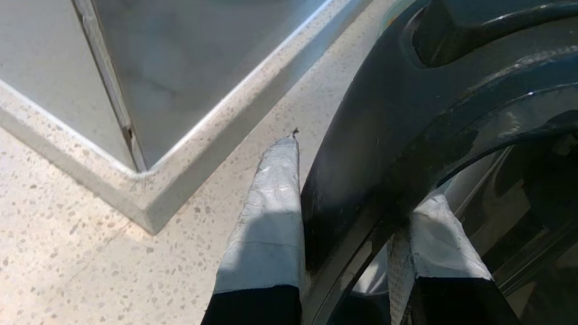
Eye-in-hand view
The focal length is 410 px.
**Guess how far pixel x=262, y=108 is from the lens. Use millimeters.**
330 millimeters, roughly.

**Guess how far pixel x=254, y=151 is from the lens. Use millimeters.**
325 millimeters, roughly.

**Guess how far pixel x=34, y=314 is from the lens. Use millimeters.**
241 millimeters, roughly.

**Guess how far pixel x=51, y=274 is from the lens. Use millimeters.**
255 millimeters, roughly.

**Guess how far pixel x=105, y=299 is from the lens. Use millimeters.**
251 millimeters, roughly.

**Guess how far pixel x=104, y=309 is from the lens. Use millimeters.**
248 millimeters, roughly.

